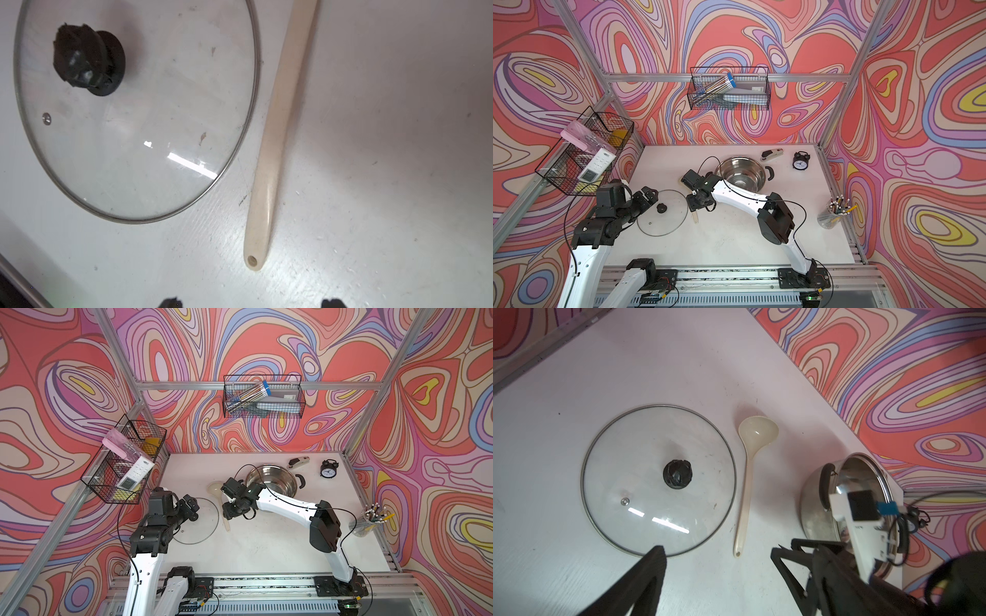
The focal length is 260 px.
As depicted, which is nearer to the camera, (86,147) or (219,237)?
(219,237)

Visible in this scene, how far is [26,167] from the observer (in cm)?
28.1

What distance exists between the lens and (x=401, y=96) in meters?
0.167

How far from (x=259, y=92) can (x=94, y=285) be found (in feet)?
0.776

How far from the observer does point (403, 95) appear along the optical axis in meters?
0.167

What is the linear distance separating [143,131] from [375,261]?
208mm

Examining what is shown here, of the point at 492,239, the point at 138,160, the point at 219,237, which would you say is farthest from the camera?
the point at 138,160

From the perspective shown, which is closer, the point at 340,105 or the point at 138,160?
the point at 340,105

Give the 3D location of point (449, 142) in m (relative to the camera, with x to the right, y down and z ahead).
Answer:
(0.128, -0.007, 0.159)

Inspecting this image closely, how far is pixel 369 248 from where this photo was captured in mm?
176

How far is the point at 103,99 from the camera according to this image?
24.3 cm

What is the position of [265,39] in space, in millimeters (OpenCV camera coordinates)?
(14, -78, 194)

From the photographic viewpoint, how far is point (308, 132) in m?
0.187

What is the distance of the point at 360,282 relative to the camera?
0.586 feet

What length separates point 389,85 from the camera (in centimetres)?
16.9

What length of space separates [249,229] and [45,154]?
0.734 feet

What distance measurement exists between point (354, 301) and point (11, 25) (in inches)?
15.61

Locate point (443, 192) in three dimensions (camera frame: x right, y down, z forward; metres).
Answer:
(0.127, 0.023, 0.161)

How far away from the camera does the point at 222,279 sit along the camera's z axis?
0.700 feet

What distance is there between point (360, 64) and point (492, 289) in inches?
6.20

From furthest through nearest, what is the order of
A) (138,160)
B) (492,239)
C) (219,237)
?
1. (138,160)
2. (219,237)
3. (492,239)

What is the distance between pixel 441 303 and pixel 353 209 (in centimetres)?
7.9

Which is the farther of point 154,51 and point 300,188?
point 154,51
